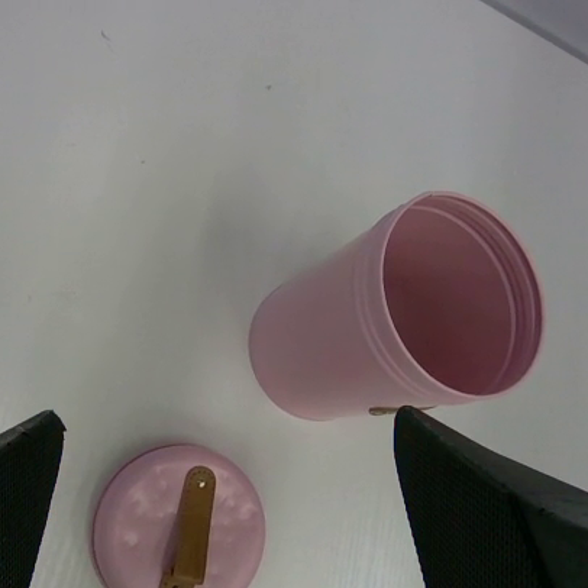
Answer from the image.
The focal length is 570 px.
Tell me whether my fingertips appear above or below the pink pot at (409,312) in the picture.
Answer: below
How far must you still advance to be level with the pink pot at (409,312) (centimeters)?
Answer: approximately 18.5 cm
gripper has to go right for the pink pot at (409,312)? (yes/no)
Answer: yes
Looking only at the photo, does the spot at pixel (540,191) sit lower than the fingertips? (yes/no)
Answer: no
